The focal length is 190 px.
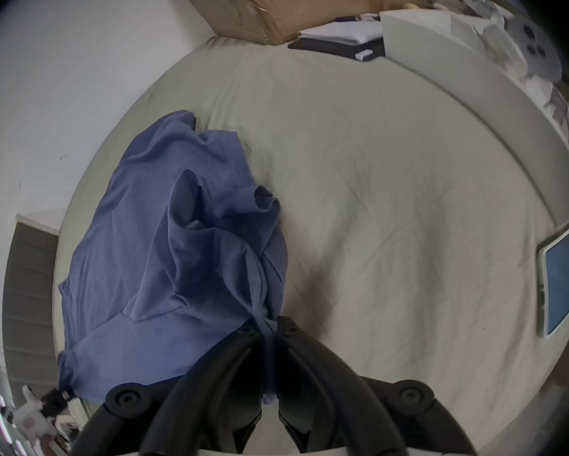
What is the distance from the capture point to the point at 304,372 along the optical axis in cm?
5.9

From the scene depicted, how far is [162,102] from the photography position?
1.146 ft

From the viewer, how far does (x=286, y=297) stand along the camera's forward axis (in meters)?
0.125

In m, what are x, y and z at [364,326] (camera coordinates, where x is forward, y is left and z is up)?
(0.104, -0.050, -0.059)

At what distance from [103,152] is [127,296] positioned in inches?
26.88

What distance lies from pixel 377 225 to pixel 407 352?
0.084 m

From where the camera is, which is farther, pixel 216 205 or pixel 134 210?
pixel 134 210

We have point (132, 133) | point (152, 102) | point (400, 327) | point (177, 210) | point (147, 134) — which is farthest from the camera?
point (152, 102)

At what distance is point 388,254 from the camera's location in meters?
0.112

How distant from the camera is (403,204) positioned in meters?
0.117

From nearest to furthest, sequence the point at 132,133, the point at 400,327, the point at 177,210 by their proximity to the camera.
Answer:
the point at 400,327 → the point at 177,210 → the point at 132,133

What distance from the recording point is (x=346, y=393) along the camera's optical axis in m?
0.045

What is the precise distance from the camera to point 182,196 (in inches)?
5.63

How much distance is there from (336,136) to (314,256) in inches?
3.98

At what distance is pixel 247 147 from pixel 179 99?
281mm

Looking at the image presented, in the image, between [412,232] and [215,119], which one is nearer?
[412,232]

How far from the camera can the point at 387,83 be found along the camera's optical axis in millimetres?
152

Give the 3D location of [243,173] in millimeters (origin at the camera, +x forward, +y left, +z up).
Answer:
(161, 35, 47)

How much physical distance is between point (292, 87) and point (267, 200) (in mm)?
153

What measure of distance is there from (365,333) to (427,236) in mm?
73

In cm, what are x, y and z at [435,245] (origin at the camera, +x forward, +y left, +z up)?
(10.3, -9.8, -1.0)

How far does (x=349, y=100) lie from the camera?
0.520 ft

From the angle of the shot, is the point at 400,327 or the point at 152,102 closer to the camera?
the point at 400,327
